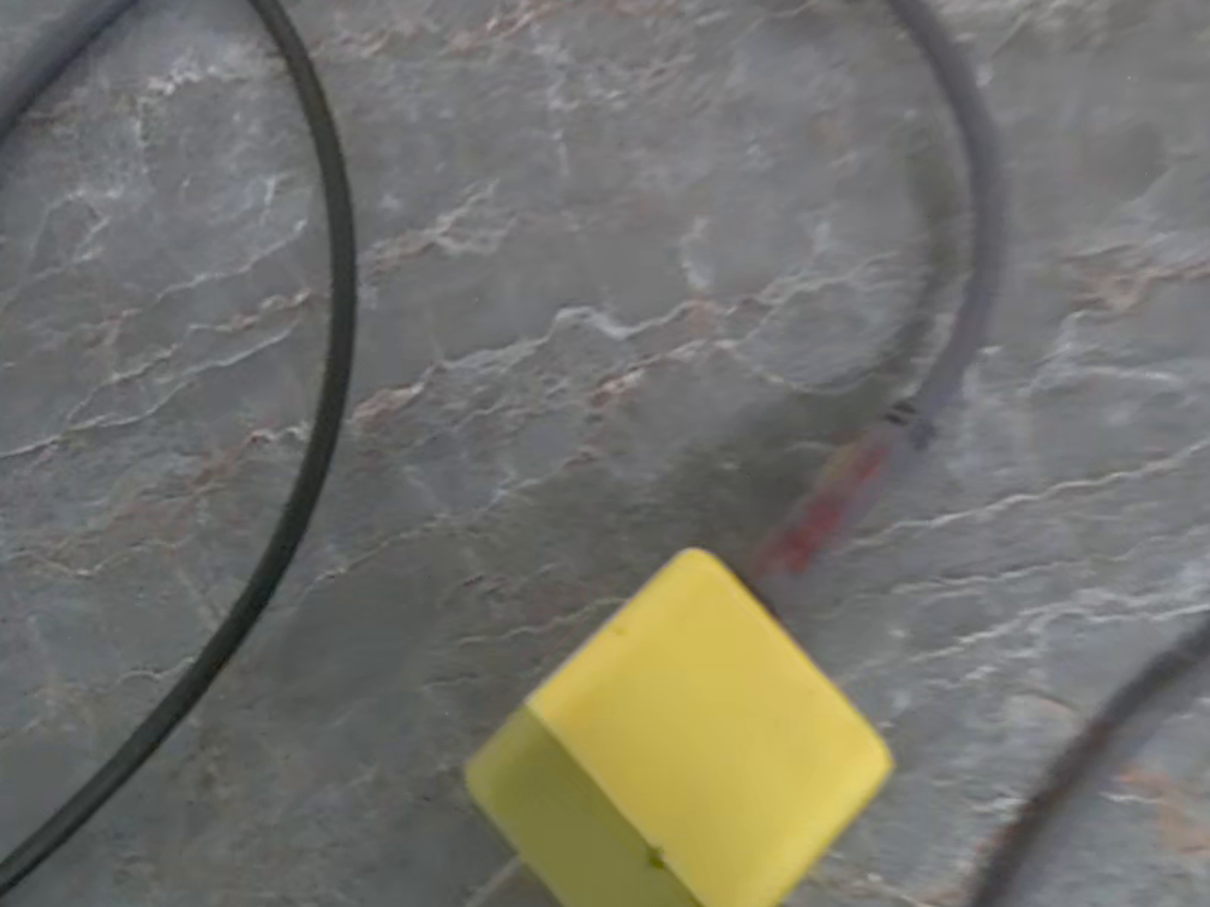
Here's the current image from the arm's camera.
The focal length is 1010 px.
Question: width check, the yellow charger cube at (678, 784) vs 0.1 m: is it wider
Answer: no

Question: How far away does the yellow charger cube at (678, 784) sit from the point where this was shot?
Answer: It's roughly 5.0 in from the lens.

